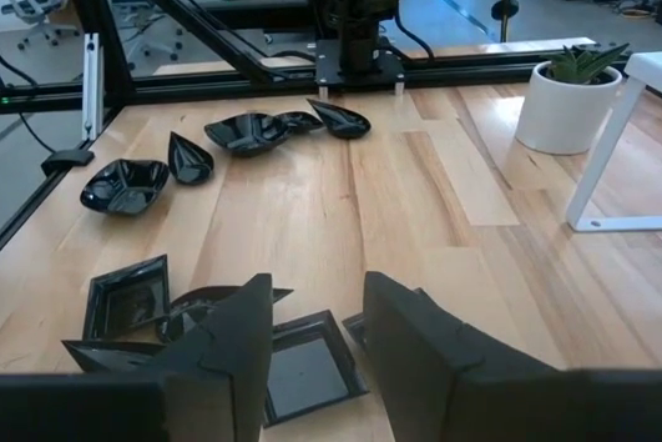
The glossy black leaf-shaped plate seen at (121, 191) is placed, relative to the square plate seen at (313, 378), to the left in this shot.
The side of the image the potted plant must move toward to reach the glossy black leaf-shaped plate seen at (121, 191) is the left.
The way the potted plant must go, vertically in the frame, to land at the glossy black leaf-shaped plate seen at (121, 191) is down.
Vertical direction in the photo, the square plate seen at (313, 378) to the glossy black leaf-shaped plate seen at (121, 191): up.
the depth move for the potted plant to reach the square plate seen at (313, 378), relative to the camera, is closer
